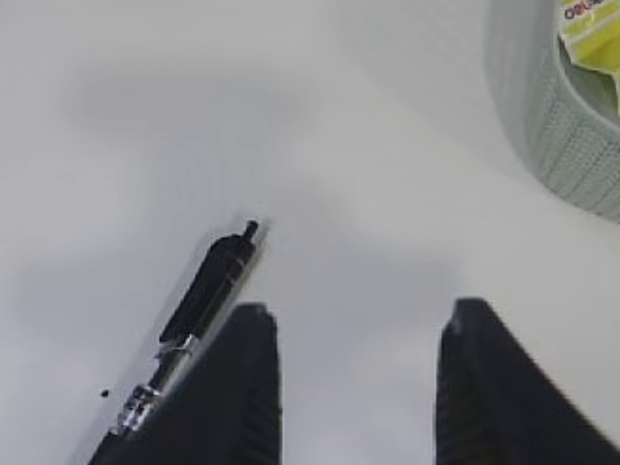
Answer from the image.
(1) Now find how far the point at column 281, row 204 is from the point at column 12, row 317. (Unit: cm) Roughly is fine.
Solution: Roughly 11 cm.
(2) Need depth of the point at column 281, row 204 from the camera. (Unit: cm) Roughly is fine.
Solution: Roughly 39 cm.
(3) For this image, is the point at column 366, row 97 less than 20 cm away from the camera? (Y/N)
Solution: N.
